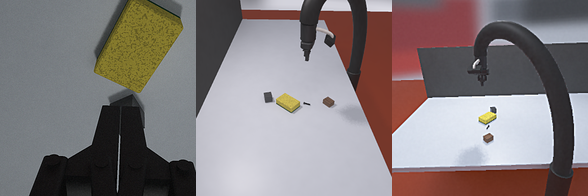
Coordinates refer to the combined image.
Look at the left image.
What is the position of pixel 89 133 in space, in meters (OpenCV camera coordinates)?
(-0.015, 0.059, 0.501)

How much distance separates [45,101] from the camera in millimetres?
474

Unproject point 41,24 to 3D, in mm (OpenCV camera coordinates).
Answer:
(-75, -98, 402)

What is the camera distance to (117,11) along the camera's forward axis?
0.378 metres

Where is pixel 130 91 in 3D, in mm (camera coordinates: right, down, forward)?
(49, -10, 444)

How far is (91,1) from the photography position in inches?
14.79

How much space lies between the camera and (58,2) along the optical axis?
38.2 centimetres

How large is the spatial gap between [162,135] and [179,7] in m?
0.213

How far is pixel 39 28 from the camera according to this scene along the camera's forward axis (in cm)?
40.5

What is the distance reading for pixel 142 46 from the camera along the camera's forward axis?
1.193 ft

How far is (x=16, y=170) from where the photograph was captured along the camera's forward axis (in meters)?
0.574

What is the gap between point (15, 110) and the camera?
0.491 metres

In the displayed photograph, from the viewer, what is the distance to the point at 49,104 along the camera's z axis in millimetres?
476
